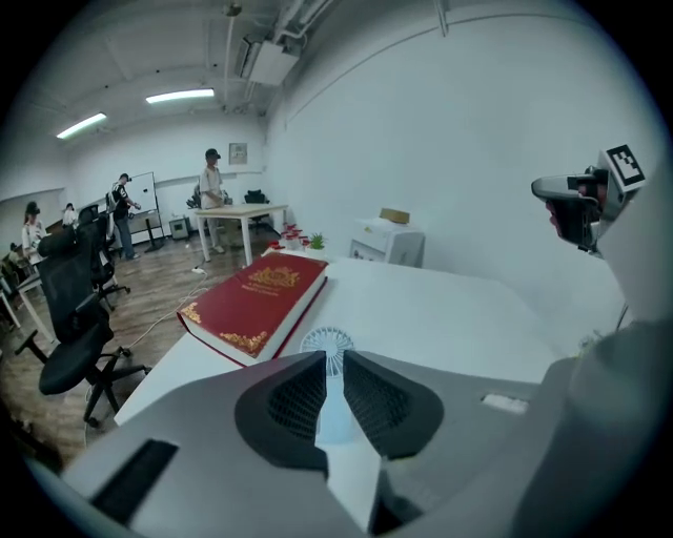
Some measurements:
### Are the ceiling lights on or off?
They are on.

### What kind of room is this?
It is a white-walled indoor workspace with a wooden-looking floor, tables and office chairs.

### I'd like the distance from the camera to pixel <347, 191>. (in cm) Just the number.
127.5

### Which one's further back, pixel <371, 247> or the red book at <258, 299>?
pixel <371, 247>

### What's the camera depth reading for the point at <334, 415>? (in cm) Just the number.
14.5

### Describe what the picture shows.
A gripper is held over a white table with a large red and gold book on it, while people stand near tables and black office chairs in the background.

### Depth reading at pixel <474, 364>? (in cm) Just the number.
20.0

